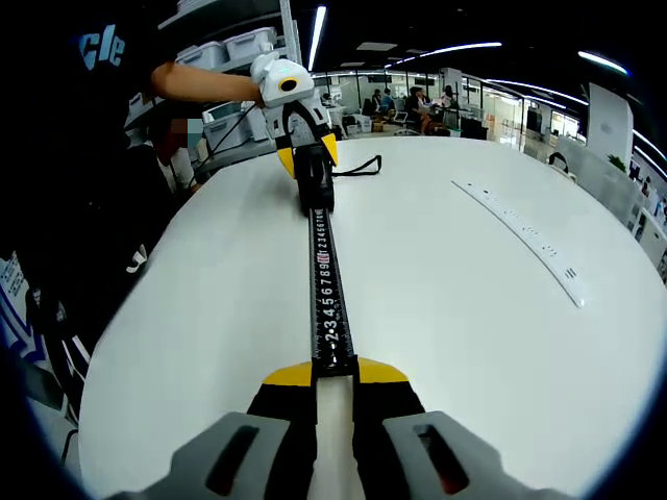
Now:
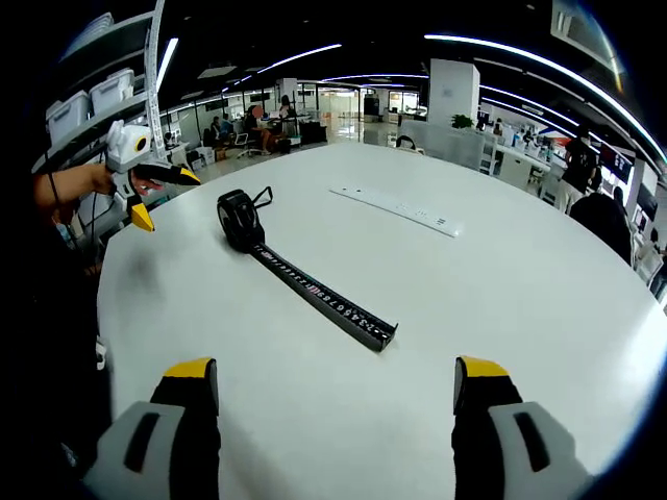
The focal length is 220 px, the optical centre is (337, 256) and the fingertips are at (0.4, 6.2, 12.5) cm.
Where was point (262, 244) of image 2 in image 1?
[326, 211]
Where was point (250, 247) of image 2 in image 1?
[310, 210]
